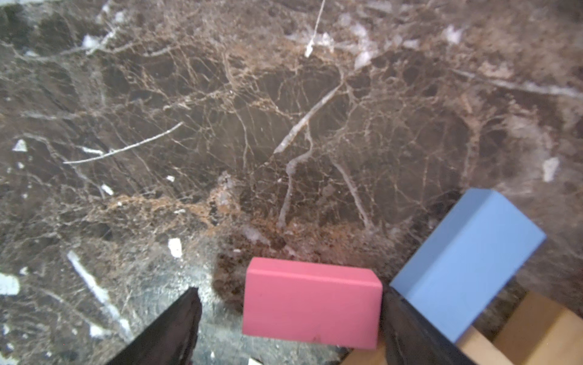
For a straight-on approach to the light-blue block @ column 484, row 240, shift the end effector 8.5 centimeters right and 2.7 centimeters up.
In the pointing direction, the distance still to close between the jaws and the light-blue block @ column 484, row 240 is 0.8 centimeters.
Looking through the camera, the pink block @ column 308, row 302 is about 8.9 centimeters away.
